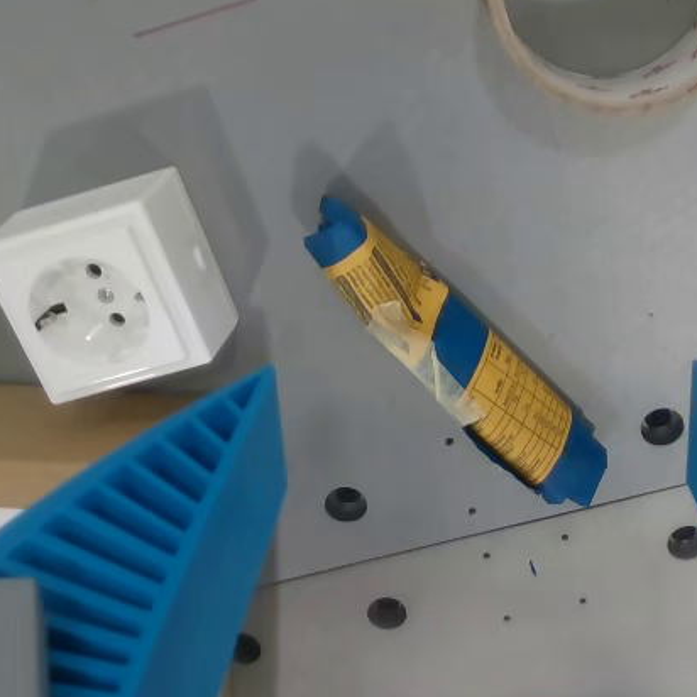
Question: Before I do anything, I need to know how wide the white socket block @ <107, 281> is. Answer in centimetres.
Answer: Just about 7.3 centimetres.

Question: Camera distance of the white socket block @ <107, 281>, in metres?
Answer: Its depth is about 0.362 metres.

